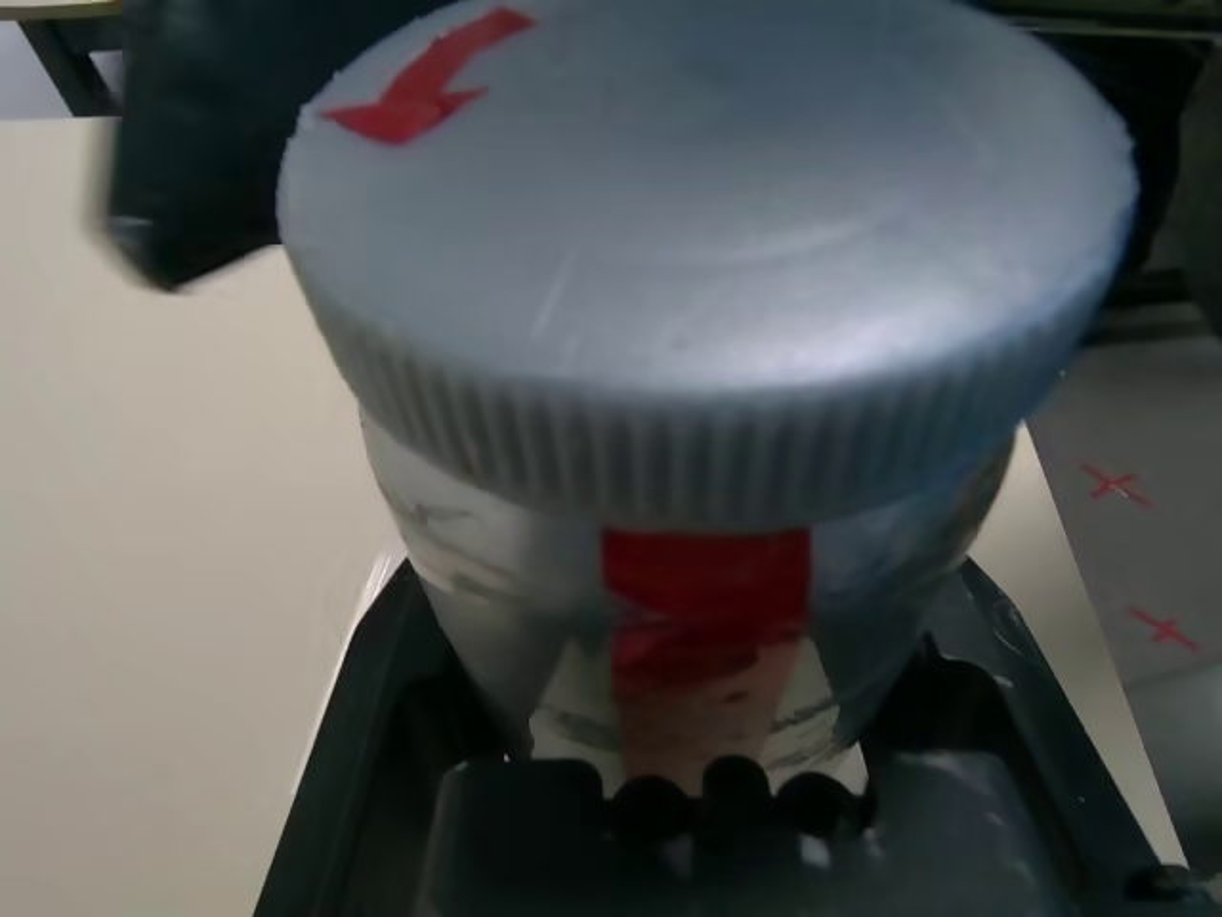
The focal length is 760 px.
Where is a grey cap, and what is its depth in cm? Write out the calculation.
Pixel: (739, 262)
Endpoints: (294, 263), (1114, 263)
Size in the image = 1114 - 294 = 820 px
True size ≈ 5.5 cm
Distance = focal length * true size / size in the image = 760 * 5.5 / 820 = 5.1 cm
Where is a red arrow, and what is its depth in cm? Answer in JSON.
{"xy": [417, 100], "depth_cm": 6.0}
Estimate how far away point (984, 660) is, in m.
0.08
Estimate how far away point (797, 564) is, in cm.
5.7
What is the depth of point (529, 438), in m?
0.05
